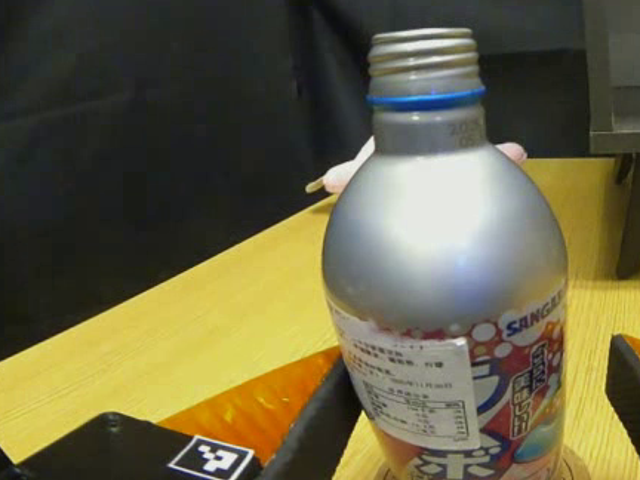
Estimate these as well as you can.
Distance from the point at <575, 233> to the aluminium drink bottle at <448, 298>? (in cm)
37.7 cm
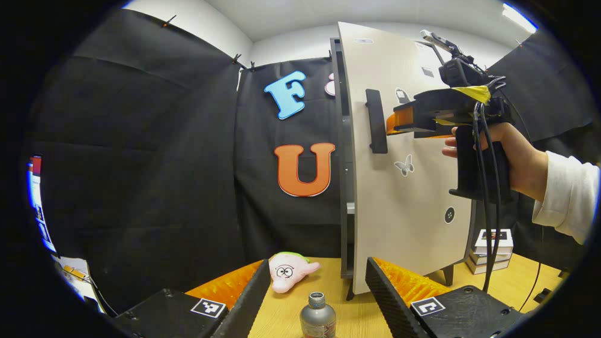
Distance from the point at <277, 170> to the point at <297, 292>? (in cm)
63.7 cm
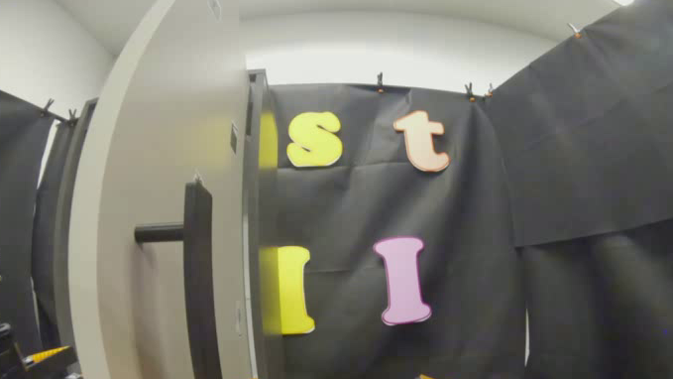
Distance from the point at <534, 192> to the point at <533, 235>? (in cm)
14.9 cm
